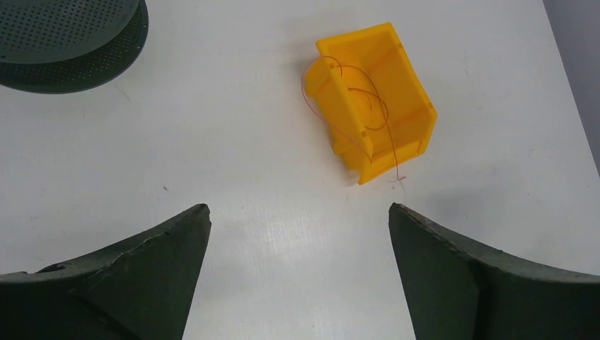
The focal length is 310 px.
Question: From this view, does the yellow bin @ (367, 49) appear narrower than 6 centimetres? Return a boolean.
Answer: False

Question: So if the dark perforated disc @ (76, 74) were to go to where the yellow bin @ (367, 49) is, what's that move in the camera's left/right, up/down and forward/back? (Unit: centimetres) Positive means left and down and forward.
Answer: -34.2, -6.7, +10.1

